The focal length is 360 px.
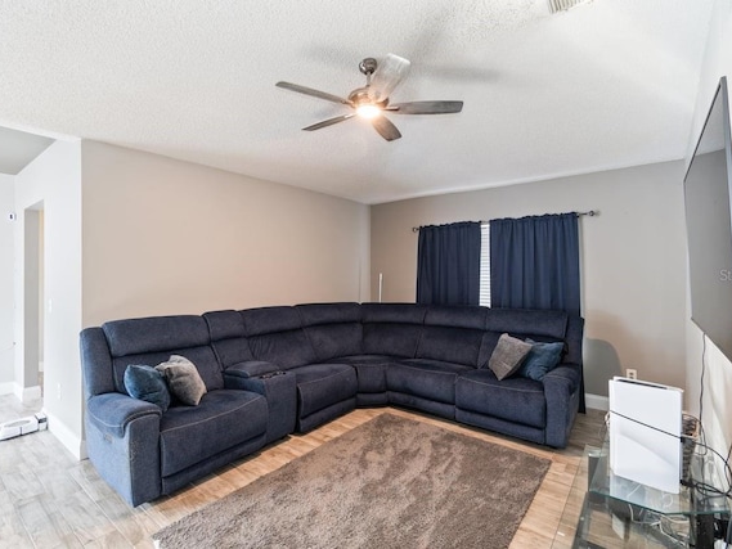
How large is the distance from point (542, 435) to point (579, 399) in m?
0.92

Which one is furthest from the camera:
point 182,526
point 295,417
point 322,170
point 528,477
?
point 322,170

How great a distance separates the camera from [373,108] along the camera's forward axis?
6.66ft

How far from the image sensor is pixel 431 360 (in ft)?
13.7

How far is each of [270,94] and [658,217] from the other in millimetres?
3682

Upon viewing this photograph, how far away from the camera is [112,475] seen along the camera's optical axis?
236 centimetres

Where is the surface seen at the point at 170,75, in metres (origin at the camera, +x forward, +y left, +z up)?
(2.06, 1.10, 1.12)

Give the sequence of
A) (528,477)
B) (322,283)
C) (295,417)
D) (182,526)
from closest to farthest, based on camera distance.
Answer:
(182,526), (528,477), (295,417), (322,283)

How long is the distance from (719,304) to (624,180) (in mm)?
3170

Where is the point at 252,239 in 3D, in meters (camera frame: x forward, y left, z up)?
(4.18, 1.29, 0.40)

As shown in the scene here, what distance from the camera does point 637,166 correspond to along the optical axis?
3.57 m

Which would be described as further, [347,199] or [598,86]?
[347,199]

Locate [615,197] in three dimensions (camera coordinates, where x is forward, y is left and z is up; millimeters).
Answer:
(3692, -2583, 798)

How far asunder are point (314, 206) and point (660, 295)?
158 inches

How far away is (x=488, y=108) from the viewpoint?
95.9 inches

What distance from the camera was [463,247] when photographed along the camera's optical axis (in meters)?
4.67

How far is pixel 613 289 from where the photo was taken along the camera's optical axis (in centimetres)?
371

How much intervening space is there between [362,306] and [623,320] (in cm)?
299

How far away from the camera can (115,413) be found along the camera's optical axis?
2.28 m

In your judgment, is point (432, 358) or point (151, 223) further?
point (432, 358)

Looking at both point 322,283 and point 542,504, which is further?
point 322,283

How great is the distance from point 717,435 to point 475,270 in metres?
2.97

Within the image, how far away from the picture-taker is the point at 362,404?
386 cm
